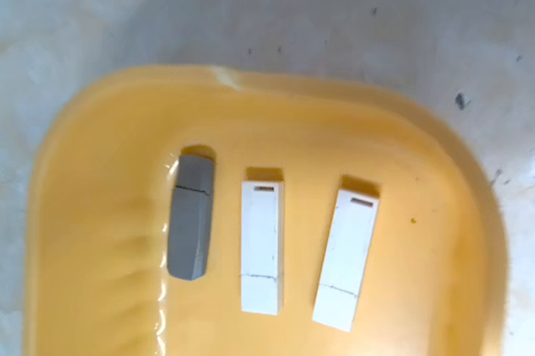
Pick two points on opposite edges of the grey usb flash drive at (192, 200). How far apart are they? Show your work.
Real size ≈ 5.1 cm
Endpoints: (185, 279), (196, 155)
Size in the image = √((196 − 185)² + (279 − 155)²) = 124 px
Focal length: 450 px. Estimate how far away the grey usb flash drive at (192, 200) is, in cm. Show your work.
Depth = focal length × real size ÷ size in the image = 450 × 5.1 ÷ 124 = 18.5 cm
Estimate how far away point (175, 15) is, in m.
0.208
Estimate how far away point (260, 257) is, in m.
0.196
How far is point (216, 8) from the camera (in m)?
0.204
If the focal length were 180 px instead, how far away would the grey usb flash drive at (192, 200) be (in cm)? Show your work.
Depth = focal length × real size ÷ size in the image = 180 × 5.1 ÷ 124 = 7.4 cm
